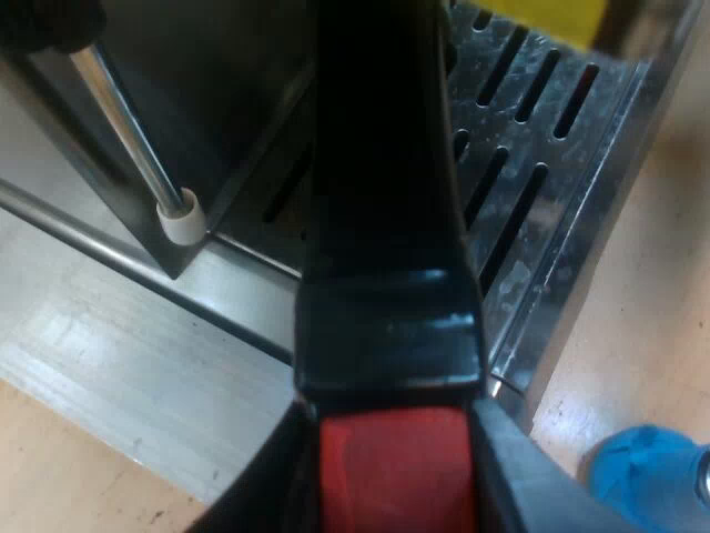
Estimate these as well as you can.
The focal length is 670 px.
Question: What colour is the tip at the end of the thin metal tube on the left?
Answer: White or off-white

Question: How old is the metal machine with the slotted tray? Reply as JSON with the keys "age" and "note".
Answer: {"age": null, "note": "The photo can't show how old the machine is."}

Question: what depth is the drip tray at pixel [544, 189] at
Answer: Approximately 24.4cm.

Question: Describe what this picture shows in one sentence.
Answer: A close-up view looks down at a metal machine with a slotted tray and a thin metal tube with a pale tip, standing on a light wooden-looking surface, with a black and red object in front of it.

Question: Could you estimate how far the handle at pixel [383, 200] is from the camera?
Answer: Approximately 10.1cm.

